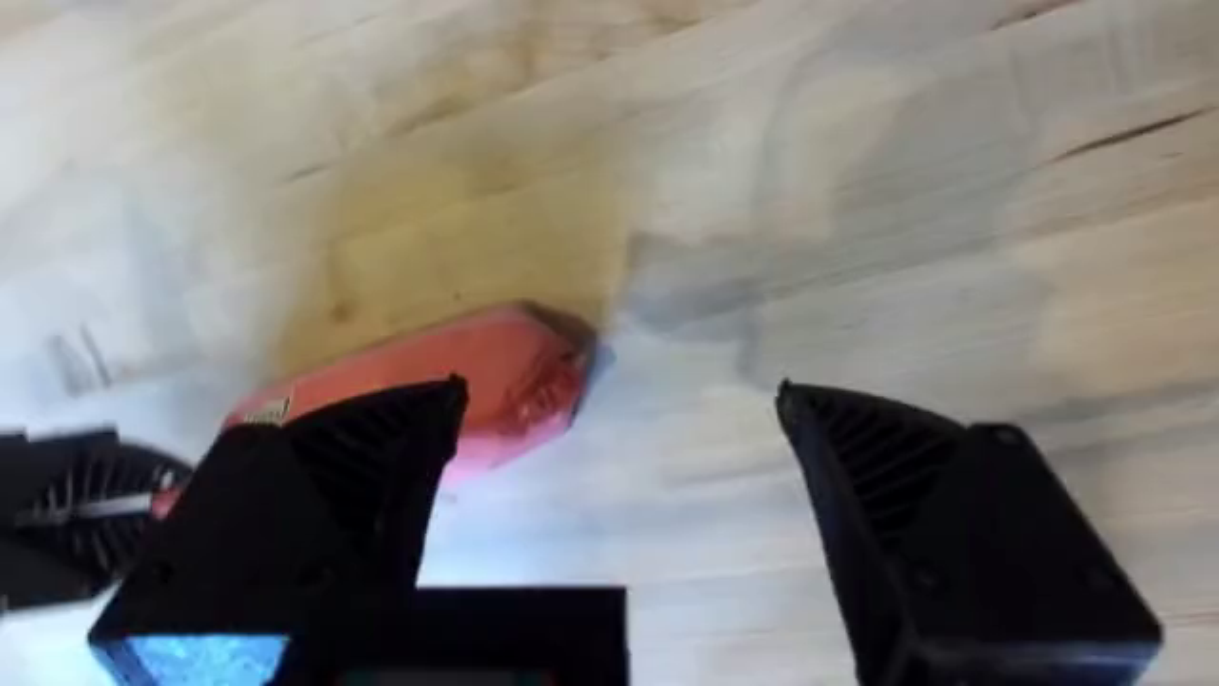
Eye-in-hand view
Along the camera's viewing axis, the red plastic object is 12.9 inches out.
